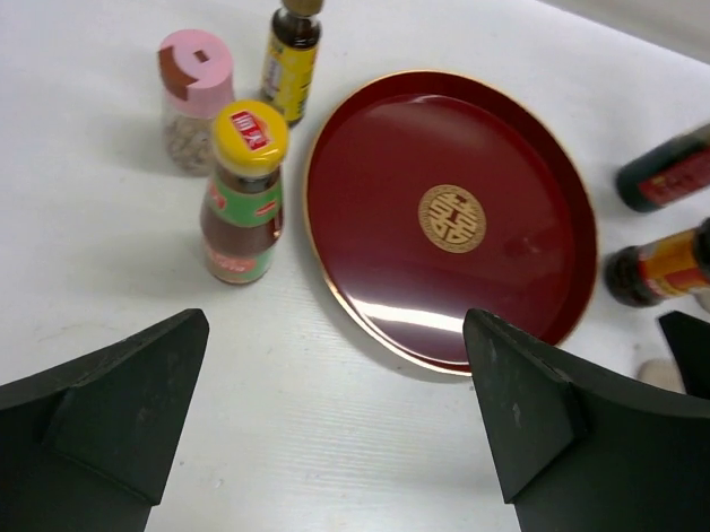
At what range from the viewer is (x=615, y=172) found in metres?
0.516

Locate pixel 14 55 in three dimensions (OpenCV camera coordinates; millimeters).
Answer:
(-282, -174, 359)

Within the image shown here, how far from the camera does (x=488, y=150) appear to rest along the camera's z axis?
466mm

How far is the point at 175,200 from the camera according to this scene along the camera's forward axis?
1.191 feet

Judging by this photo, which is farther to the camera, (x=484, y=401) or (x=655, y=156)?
(x=655, y=156)

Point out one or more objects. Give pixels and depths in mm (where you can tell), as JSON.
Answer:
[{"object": "clear pink-capped jar", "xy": [195, 97]}, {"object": "slim yellow-labelled bottle", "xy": [291, 55], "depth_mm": 323}, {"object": "red-brown sauce bottle", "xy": [245, 197], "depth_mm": 216}]

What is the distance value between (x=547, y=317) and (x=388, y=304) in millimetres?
162

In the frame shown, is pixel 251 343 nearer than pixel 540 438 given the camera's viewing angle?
No

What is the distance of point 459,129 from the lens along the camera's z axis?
0.463 metres

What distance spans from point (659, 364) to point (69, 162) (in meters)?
0.583

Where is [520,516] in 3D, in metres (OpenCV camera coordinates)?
(0.039, 0.059, 0.102)

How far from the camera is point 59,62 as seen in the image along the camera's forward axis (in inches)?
14.47

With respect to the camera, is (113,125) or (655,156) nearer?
(113,125)

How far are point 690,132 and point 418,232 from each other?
29.0 cm

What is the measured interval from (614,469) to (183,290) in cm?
33.0

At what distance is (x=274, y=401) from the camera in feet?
1.119

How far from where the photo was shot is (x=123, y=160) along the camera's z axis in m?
0.360

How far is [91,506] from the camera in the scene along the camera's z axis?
3.32 inches
